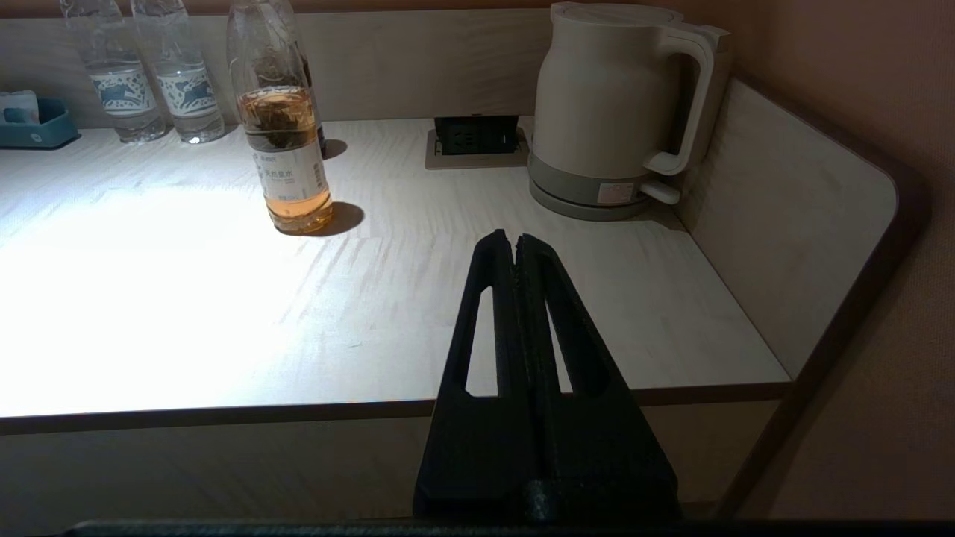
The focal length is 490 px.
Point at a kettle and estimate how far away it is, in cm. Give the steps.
Location: (608, 79)
Edge pixels: (536, 97), (711, 130)
Span in pixels = sqrt((711 - 536)^2 + (130 - 97)^2) = 178 px
Actual span: about 16.6 cm
Distance = focal length * actual span / span in pixels = 490 * 16.6 / 178 = 45.7 cm
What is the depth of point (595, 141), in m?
0.455
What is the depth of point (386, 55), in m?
0.680
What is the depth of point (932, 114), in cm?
25.4
